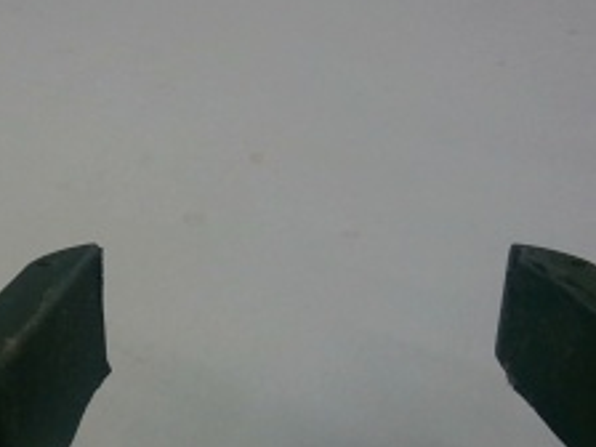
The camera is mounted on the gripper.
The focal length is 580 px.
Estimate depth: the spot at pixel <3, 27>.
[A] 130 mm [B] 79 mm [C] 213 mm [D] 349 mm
[D] 349 mm
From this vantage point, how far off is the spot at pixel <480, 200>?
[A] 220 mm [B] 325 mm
[A] 220 mm
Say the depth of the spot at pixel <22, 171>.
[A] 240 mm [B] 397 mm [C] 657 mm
[A] 240 mm
